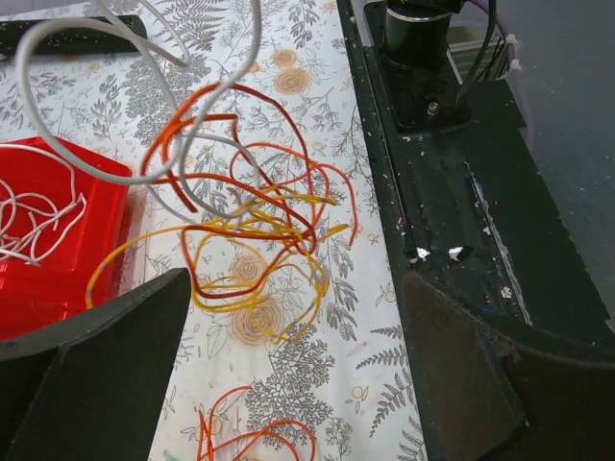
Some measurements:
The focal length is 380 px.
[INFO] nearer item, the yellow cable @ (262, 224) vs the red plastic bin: The red plastic bin.
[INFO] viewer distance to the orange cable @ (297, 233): 317 mm.
